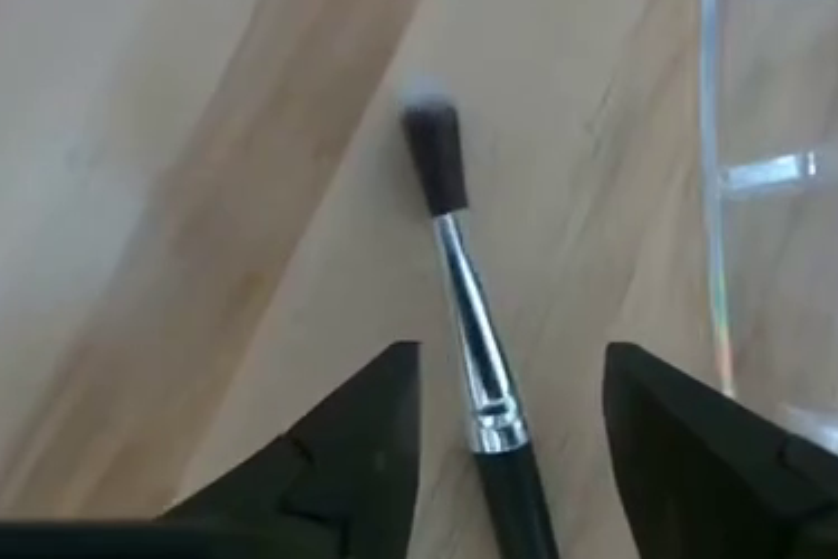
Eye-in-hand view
**What's the approach-axis offset to the dark-handled brush located at column 470, row 327 from the fingertips?**
Roughly 0.035 m.

**State the lateral offset of the dark-handled brush located at column 470, row 327 with respect to the gripper tips.**
Roughly 0.007 m to the left.

